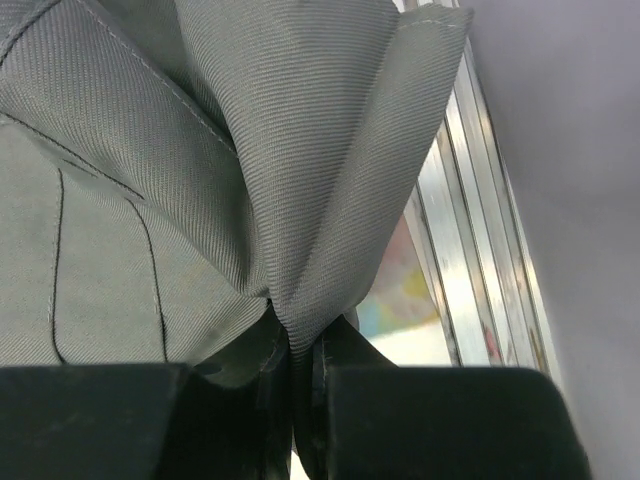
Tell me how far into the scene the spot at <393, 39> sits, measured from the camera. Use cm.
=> 10.9 centimeters
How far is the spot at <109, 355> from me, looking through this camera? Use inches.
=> 7.5 inches
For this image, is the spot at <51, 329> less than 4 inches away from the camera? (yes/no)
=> no
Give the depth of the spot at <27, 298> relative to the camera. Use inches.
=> 7.8 inches
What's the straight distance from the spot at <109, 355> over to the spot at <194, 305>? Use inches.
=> 1.9 inches
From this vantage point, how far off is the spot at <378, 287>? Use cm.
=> 26.6 centimeters
